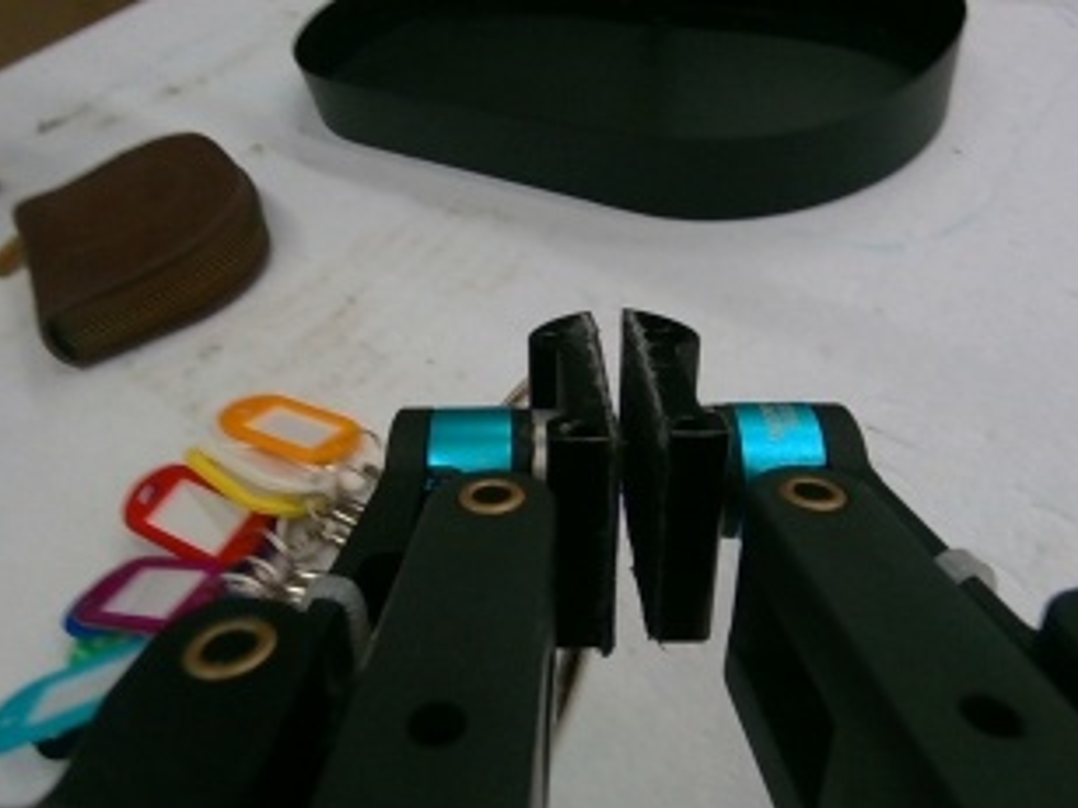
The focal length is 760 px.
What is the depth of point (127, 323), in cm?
25.7
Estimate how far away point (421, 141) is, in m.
0.307
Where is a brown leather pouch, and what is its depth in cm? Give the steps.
Position in the image: (145, 236)
Edges: (33, 288), (256, 196)
Size in the image = sqrt((256 - 33)**2 + (288 - 196)**2) = 241 px
Physical size ~ 8.1 cm
Depth = focal length * physical size / size in the image = 760 * 8.1 / 241 = 25.5 cm
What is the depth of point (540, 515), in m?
0.073
